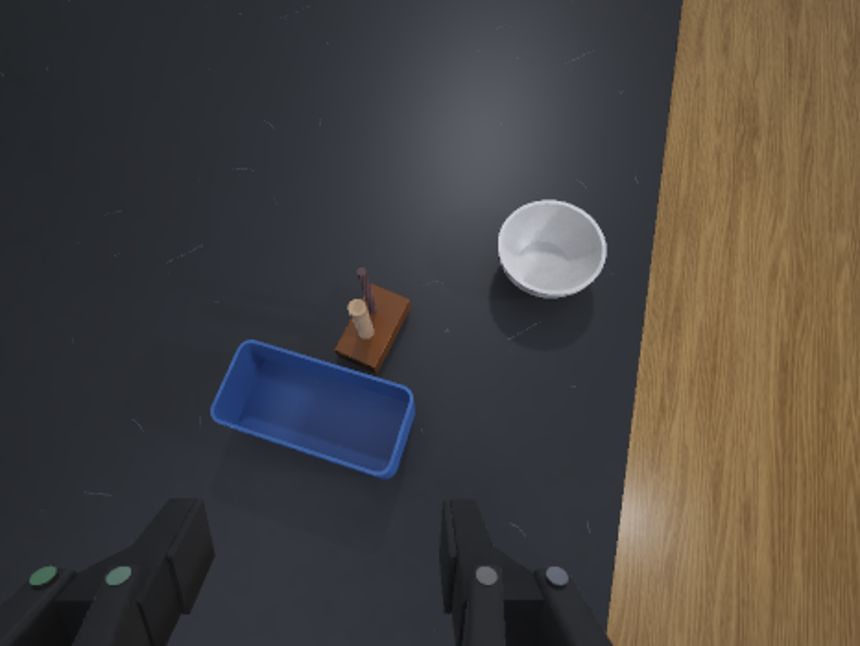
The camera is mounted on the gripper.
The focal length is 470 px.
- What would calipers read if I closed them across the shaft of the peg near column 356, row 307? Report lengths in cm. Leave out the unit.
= 1.2
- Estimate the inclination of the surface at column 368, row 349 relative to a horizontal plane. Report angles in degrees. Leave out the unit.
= 1
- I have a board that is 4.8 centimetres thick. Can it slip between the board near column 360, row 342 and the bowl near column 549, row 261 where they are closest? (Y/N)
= Y
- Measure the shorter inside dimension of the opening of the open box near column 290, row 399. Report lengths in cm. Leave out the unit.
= 5.7
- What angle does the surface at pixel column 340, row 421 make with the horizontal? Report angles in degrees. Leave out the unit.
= 0
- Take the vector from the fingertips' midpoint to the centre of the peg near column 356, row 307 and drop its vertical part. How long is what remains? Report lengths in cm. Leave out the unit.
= 13.4
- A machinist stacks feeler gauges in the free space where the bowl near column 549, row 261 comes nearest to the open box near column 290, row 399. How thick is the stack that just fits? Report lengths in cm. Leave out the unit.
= 11.8
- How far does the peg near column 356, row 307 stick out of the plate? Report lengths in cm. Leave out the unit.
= 4.7
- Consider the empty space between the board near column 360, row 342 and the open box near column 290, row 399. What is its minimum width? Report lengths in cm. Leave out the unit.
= 1.2
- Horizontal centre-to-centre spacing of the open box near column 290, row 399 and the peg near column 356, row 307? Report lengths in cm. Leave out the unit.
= 7.0
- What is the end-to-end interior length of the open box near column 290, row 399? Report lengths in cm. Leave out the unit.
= 12.6
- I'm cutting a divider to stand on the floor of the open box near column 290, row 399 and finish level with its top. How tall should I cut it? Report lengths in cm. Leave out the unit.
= 4.3
